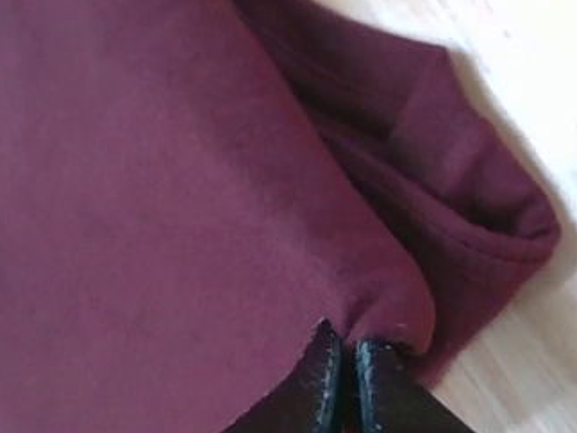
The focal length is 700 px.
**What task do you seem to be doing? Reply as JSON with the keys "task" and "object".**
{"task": "gripping or folding", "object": "maroon cloth"}

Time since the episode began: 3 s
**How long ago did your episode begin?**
3 seconds ago

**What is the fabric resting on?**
The fabric is lying on a pale, wood-like surface.

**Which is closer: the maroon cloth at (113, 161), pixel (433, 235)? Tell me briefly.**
The closer one is pixel (433, 235).

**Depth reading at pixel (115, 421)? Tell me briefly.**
Approximately 238 mm.

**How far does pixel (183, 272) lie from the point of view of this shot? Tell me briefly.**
About 212 mm.

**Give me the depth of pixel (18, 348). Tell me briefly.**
That's 272 mm.

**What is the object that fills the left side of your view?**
A maroon piece of fabric

